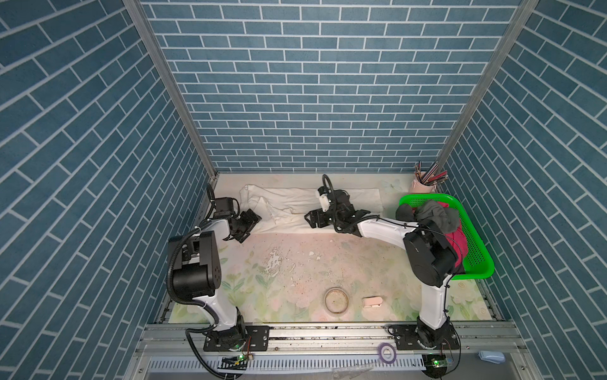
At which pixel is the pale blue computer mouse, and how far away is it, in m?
(494, 356), 0.706 m
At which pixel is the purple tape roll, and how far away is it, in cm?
(382, 347), 73.0 cm
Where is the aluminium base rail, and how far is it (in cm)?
(366, 338), 76.7 cm
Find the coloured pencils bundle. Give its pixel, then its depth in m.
(430, 175), 1.071 m
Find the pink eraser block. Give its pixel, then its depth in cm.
(368, 301), 79.9 cm
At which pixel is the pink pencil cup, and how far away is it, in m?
(416, 187), 1.065 m
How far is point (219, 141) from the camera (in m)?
1.116
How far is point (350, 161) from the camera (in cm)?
121.1
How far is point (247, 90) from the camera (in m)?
0.924
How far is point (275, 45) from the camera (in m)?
0.804
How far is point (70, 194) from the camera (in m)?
0.532
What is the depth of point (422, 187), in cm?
105.7
